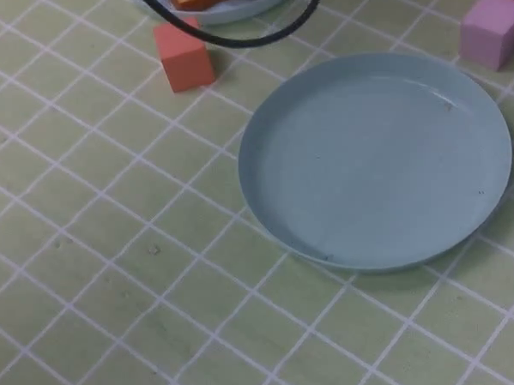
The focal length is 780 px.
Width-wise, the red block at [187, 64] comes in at 3.4 centimetres.
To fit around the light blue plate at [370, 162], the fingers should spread 18.7 centimetres.
